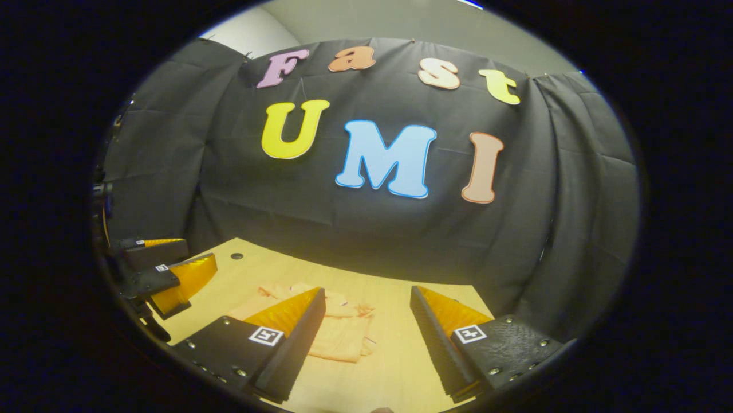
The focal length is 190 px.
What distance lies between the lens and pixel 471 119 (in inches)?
22.84

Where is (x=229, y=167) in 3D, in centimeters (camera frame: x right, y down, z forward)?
(-69.2, -25.0, 69.9)

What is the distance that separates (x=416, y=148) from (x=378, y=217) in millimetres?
325

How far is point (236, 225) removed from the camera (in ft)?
2.44

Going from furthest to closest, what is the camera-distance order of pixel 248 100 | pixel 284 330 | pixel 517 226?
pixel 248 100, pixel 517 226, pixel 284 330

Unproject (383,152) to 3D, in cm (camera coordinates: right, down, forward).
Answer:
(6.2, -24.7, 65.1)

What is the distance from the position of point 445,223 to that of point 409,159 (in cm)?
30.2

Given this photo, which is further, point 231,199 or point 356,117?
point 231,199

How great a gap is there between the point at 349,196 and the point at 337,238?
0.20 m

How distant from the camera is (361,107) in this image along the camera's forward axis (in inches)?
25.38

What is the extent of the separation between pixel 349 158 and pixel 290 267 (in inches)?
20.55

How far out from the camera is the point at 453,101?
23.02 inches

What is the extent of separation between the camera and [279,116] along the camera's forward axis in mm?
681

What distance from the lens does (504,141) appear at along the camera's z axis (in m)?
0.56

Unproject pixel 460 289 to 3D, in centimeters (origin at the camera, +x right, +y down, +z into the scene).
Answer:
(36.8, 35.2, 59.3)

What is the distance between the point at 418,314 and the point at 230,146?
3.438ft

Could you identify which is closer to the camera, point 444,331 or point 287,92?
point 444,331

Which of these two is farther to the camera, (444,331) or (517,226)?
(517,226)

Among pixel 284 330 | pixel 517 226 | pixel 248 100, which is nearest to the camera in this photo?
pixel 284 330

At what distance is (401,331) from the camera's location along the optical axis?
38.5 centimetres

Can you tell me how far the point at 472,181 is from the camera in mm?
606

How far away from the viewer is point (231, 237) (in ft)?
2.41

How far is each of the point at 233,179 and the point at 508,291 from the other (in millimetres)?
1435
